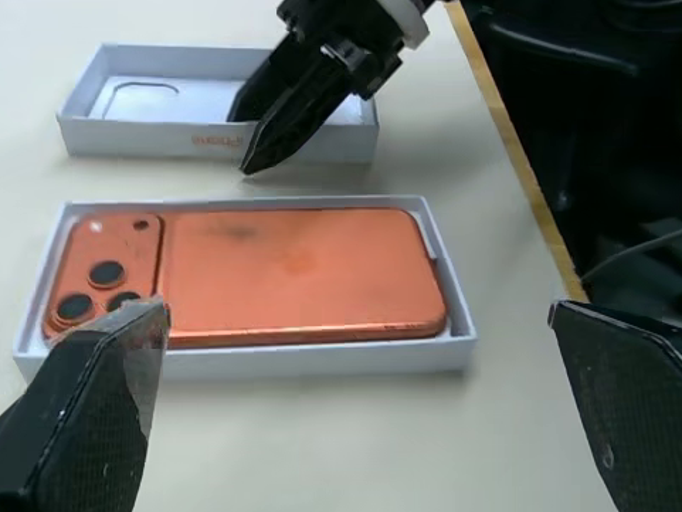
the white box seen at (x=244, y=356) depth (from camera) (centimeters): 20.3
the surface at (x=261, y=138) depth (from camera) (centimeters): 28.4
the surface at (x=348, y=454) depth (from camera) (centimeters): 19.1
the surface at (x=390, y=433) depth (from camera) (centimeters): 19.8
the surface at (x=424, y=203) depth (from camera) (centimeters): 27.2
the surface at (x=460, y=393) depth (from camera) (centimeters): 21.3
